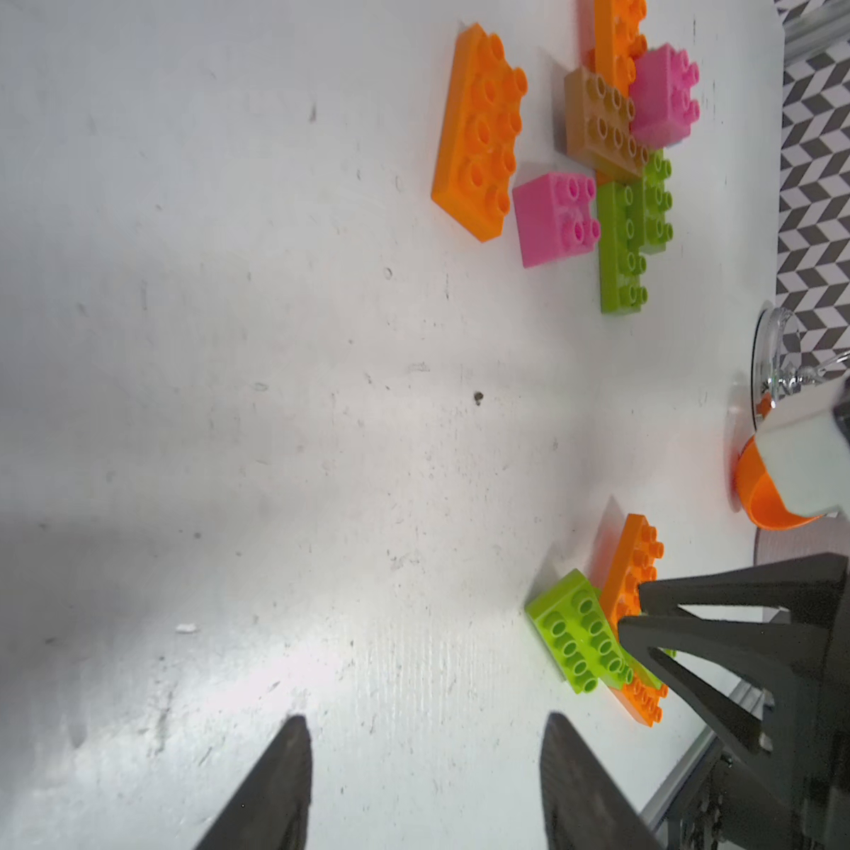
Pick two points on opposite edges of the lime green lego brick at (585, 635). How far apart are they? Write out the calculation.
Physical span ≈ 3.1 cm
Opposite edges: (553, 655), (608, 622)
Span in the image = √((608 − 553)² + (655 − 622)²) = 64 px
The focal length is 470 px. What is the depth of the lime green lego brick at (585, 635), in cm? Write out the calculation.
Distance = focal length × physical span / span in the image = 470 × 3.1 / 64 = 22.8 cm
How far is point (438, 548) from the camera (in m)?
0.187
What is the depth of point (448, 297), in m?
0.185
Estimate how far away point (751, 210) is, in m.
0.480
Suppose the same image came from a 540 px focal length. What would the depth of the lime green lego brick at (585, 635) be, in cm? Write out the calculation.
Distance = focal length × physical span / span in the image = 540 × 3.1 / 64 = 26.2 cm
